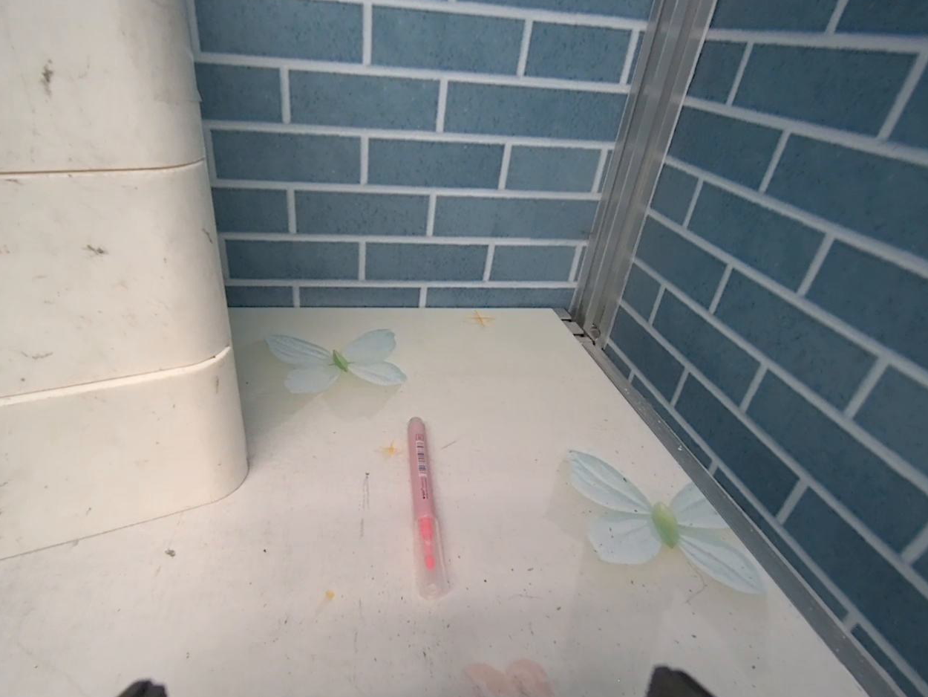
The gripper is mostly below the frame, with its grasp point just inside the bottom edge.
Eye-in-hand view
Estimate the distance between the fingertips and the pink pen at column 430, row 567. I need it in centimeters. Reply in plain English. Close to 15.1 centimeters.
